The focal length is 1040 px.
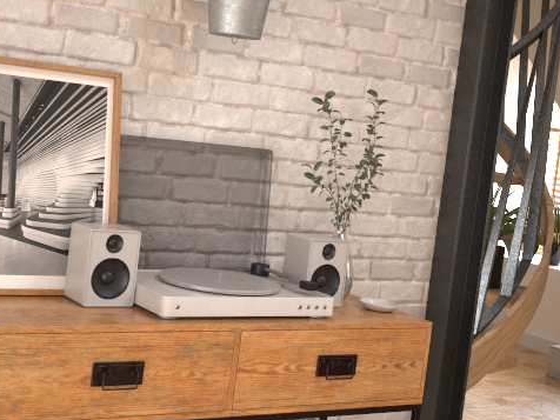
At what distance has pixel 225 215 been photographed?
9.80ft

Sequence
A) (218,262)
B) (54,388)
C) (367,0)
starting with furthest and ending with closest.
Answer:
1. (367,0)
2. (218,262)
3. (54,388)

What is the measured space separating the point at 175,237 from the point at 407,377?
74 cm

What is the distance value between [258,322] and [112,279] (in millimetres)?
374

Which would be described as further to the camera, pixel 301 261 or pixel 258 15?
pixel 301 261

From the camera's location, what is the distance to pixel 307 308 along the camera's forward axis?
2.70m

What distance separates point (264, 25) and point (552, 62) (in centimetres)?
160

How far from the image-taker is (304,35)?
3.08 meters

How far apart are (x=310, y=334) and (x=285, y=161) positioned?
2.10 feet

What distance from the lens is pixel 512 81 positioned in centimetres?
844

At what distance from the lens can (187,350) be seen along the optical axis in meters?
2.47

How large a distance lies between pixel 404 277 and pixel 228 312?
1015 mm

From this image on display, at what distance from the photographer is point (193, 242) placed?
115 inches

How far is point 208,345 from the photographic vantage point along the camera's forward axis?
2503 mm

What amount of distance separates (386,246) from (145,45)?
107cm

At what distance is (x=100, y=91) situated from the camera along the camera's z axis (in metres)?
2.70

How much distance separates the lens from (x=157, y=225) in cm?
286

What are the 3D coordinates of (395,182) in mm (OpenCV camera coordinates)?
(372, -88, 3355)

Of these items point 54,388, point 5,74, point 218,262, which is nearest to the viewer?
point 54,388

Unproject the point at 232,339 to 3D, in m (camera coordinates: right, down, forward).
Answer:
(-0.12, 0.31, 2.54)

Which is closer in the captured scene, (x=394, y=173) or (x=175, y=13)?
(x=175, y=13)

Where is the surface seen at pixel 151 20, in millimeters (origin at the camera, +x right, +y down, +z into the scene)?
(-348, -512, 2797)

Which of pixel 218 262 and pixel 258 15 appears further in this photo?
pixel 218 262
